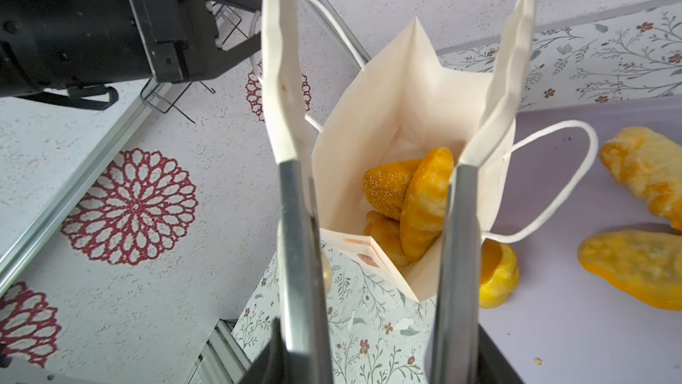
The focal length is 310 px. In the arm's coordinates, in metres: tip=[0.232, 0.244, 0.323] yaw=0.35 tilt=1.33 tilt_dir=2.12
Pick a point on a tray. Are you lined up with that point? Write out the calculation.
Tray: pixel (644, 375)
Where the gripper would land, going straight down: (378, 338)
Gap right in the picture ≈ 0.052 m
Gap up in the picture ≈ 0.034 m (as if seen from straight overhead; perspective puts the point's pixel below the landing spot)
Picture right, in the arm's axes = (cos(yaw), sin(yaw)) = (cos(0.35), sin(0.35)) = (0.939, 0.343)
Picture up, in the arm's axes = (-sin(yaw), cos(yaw)) = (-0.343, 0.939)
Move = gap right · picture right + gap up · picture up = 0.052 · (0.939, 0.343) + 0.034 · (-0.343, 0.939) = (0.037, 0.050) m
Target = tip + move = (0.232, 0.244) + (0.037, 0.050) = (0.269, 0.294) m
Length of the move = √(0.037² + 0.050²) = 0.062 m
Lined up (within 0.02 m)? 0.062 ≥ 0.02, so no
